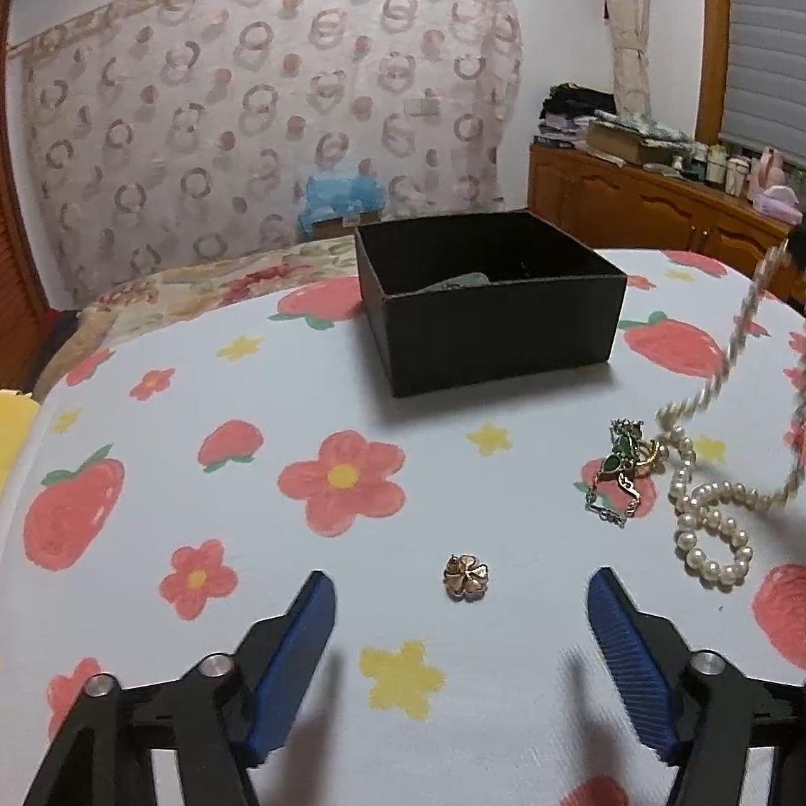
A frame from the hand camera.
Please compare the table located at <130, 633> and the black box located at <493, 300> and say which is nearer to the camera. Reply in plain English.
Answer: Measured from the camera, the closer of the table located at <130, 633> and the black box located at <493, 300> is the table.
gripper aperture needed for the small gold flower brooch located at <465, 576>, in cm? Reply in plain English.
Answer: A gripper closing on the small gold flower brooch located at <465, 576> needs an opening of about 1.6 cm.
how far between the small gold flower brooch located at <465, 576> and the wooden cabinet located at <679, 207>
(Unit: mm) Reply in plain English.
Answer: The 3D distance between the small gold flower brooch located at <465, 576> and the wooden cabinet located at <679, 207> comes to 1624 mm.
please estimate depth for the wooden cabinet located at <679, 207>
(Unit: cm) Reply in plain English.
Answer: The distance between the lens and the wooden cabinet located at <679, 207> is 122.6 cm.
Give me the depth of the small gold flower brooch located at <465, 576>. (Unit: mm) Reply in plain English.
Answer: In this image, the depth of the small gold flower brooch located at <465, 576> is roughly 148 mm.
